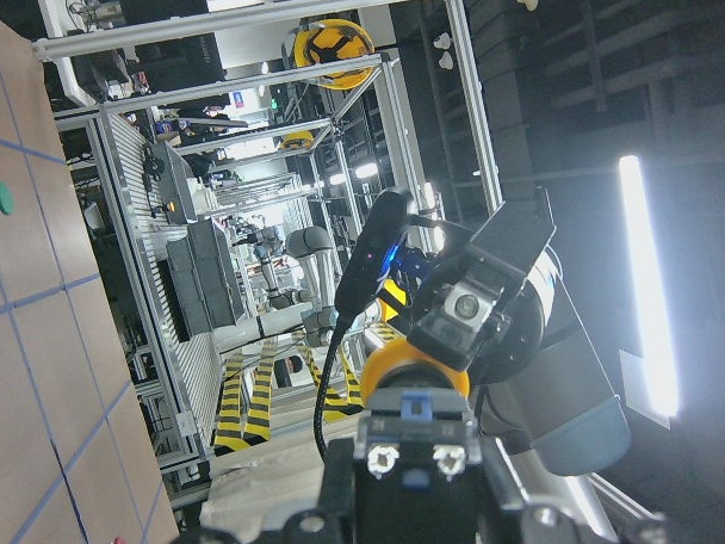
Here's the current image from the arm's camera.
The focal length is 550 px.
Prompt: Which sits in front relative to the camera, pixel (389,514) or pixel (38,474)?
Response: Closer: pixel (389,514)

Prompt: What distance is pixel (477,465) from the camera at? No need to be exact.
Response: Roughly 13 centimetres from the viewpoint.

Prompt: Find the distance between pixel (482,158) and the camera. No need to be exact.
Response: About 137 centimetres from the camera.

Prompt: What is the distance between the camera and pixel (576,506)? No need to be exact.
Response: 53 centimetres or so.

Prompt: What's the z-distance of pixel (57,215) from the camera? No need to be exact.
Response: I'd estimate 102 centimetres.

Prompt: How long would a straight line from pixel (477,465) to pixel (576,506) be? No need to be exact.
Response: Looks like 47 centimetres.

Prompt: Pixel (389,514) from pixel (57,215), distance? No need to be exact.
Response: Around 107 centimetres, point to point.

